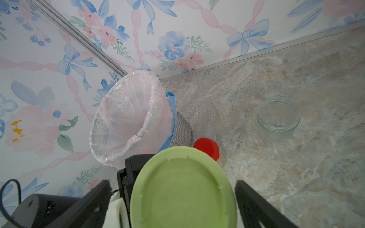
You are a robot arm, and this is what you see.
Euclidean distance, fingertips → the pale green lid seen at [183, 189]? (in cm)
0.8 cm.
